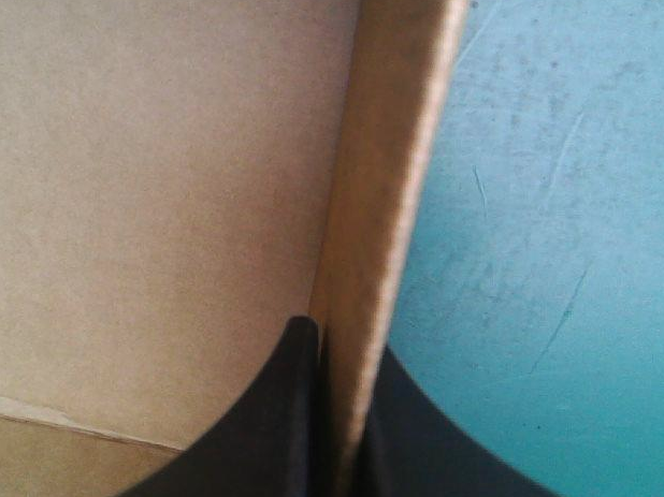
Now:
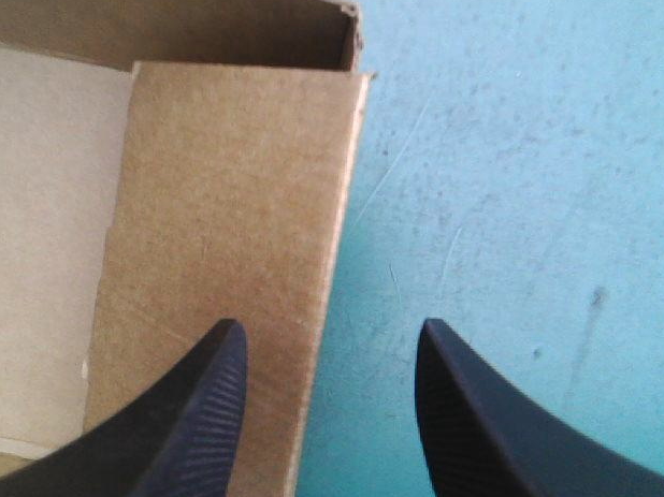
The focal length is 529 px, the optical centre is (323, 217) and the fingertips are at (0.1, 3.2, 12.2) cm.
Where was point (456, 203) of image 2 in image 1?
[577, 78]
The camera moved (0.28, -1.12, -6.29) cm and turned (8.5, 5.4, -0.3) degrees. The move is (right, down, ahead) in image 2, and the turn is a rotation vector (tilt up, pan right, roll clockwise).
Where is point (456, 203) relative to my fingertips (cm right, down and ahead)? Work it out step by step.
In image 1: (577, 78)
Lens distortion: small
Corrected for the turn = (577, 78) rotated by (-8.5, -5.4, 0.3) degrees = (513, 164)
Shift in x = 513 - 456 = 57 px
Pixels from centre = 513 - 323 = 190 px
Depth = (focal length * move right - pixels from centre * move ahead) / shift = (529 * 0.28 - 190 * (-6.29)) / 57 = (148.12 - (-1195.1)) / 57 = 1343.22 / 57 = 23.6 cm
Right of the camera = (x - centre x) * depth / focal length = (456 - 323) * 23.6 / 529 = 5.9 cm
Down from the camera = (y - centre y) * depth / focal length = (203 - 217) * 23.6 / 529 = -0.6 cm
Offset = (right, down, depth) - fingertips = (5.9, -0.6, 23.6) - (0.1, 3.2, 12.2) = (5.8, -3.8, 11.4) cm
If I closed now, would that point be between the fingertips? no
